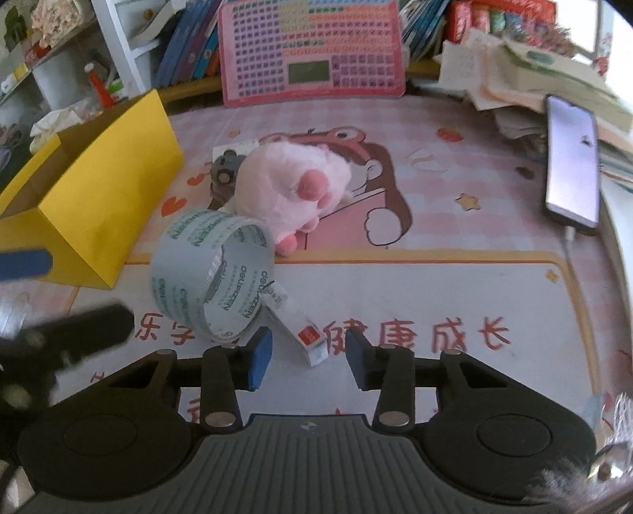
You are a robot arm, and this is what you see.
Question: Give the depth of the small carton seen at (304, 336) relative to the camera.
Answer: Around 7 inches

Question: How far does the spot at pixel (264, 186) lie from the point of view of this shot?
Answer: Around 8 inches

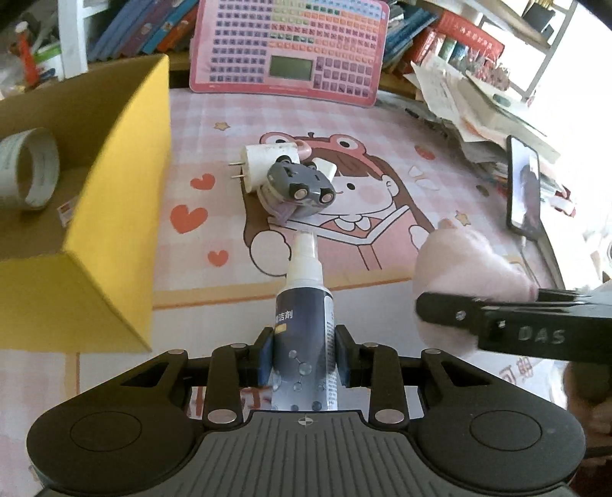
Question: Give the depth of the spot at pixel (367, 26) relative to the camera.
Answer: Around 14 inches

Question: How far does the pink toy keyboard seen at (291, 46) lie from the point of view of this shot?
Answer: Around 14 inches

